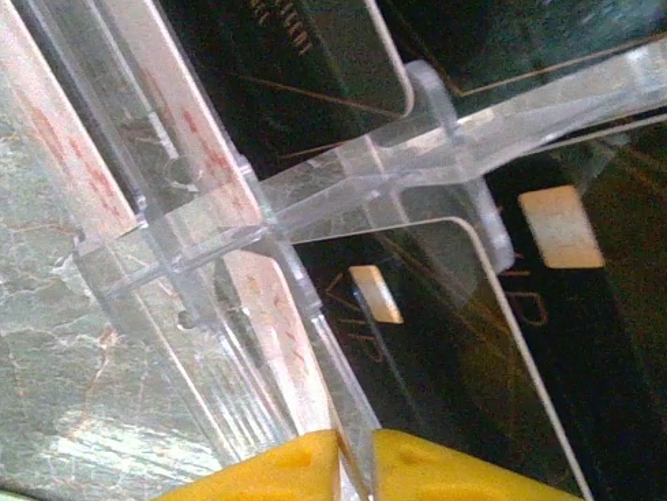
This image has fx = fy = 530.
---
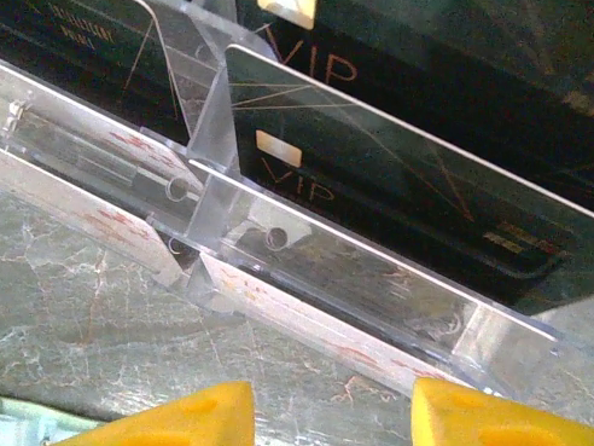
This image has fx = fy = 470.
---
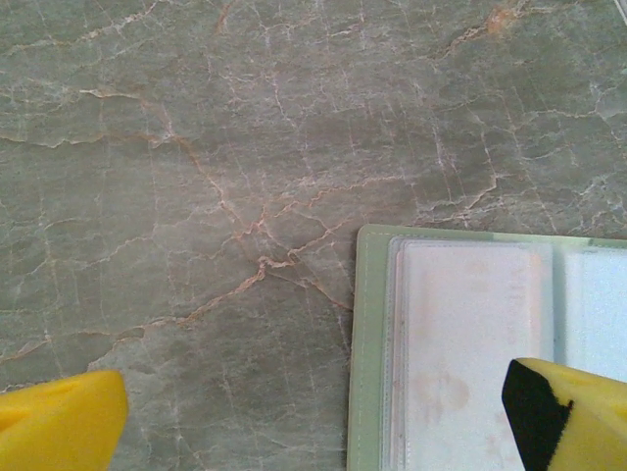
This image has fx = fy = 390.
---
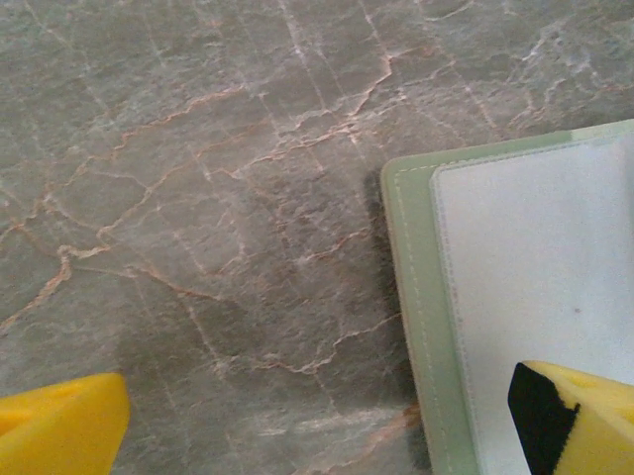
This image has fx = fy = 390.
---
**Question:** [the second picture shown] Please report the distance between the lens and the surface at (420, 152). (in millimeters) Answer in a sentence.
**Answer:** From the lens, the surface at (420, 152) is about 76 mm away.

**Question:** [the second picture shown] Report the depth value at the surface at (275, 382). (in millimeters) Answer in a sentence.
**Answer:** The surface at (275, 382) is at a depth of 186 mm.

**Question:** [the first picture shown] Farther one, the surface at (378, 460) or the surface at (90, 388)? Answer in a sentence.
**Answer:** Comparing the surface at (378, 460) with the surface at (90, 388), the object at greater depth is the surface at (90, 388).

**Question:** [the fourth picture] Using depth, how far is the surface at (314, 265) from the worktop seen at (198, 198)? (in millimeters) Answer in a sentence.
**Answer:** The segment joining the surface at (314, 265) and the worktop seen at (198, 198) has a length of 38 mm.

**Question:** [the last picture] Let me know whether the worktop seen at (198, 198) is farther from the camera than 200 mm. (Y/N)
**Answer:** N

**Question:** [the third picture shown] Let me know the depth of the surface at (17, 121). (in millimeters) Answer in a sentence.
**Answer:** In camera coordinates, the surface at (17, 121) has a depth of 156 mm.

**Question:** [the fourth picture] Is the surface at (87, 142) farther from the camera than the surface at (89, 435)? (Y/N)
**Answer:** Y

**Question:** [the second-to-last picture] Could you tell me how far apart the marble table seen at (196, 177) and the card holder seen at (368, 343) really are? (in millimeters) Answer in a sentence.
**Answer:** The real-world distance between the marble table seen at (196, 177) and the card holder seen at (368, 343) is approximately 98 mm.

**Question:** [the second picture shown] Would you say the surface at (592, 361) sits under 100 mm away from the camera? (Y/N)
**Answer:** N

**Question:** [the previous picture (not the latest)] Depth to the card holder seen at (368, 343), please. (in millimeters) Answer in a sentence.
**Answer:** The card holder seen at (368, 343) lies at roughly 157 mm from the camera.

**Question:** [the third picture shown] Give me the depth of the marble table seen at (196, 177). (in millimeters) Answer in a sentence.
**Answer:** The range from the camera to the marble table seen at (196, 177) is 159 mm.

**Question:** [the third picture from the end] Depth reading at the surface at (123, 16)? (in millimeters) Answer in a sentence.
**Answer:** The range from the camera to the surface at (123, 16) is 89 mm.

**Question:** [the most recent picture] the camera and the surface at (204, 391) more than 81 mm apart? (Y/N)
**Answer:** Y

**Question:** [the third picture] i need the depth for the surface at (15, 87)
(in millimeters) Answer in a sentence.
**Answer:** The surface at (15, 87) has a depth from the camera of 157 mm.

